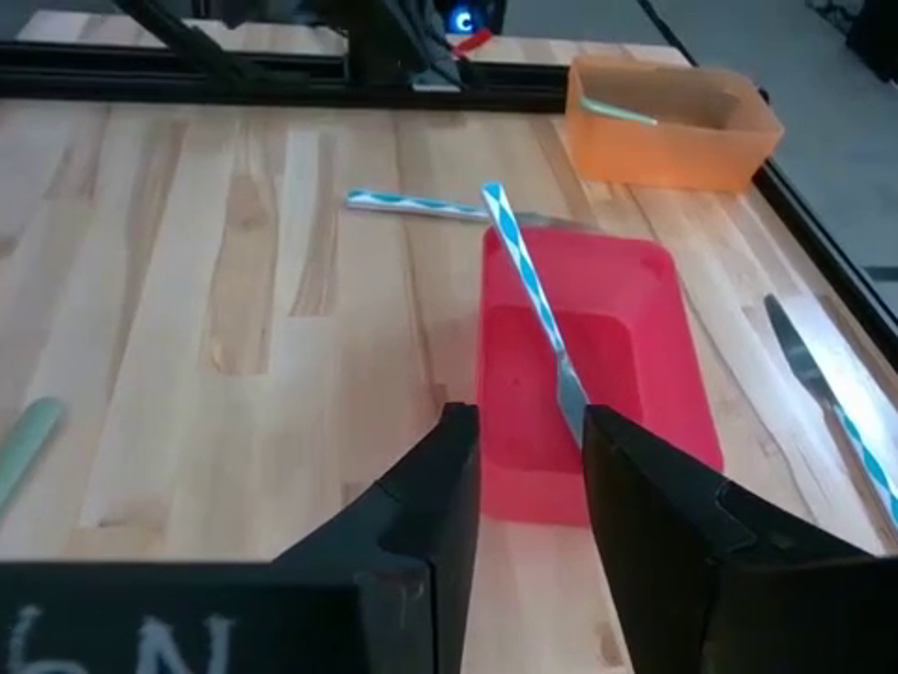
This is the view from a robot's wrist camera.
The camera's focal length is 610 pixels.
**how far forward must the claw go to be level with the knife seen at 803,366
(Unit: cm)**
Approx. 30.8 centimetres.

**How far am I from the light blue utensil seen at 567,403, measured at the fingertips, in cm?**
Approx. 25.6 centimetres.

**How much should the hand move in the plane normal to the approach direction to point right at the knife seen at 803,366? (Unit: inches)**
8.6 inches right, 4.8 inches down.

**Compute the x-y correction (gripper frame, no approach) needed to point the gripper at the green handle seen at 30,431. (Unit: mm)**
257 millimetres left, 109 millimetres down.

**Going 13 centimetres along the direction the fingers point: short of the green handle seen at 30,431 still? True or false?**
True.

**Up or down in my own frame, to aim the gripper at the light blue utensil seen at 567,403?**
Down.

